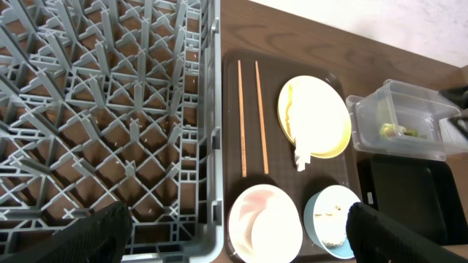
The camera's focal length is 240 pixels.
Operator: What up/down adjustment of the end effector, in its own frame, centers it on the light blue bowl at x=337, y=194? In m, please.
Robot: Go 0.23 metres down.
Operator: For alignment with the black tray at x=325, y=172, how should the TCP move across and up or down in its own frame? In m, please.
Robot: It's 0.18 metres to the right and 0.22 metres down in the gripper's frame.
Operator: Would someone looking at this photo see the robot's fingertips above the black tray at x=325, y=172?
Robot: No.
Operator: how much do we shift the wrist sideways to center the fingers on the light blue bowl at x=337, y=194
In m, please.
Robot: Probably 0.19 metres to the right.
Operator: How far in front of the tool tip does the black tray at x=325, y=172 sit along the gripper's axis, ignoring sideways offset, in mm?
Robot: 329 millimetres in the pointing direction.
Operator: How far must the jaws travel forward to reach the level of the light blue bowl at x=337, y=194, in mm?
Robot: 283 millimetres from the fingertips.
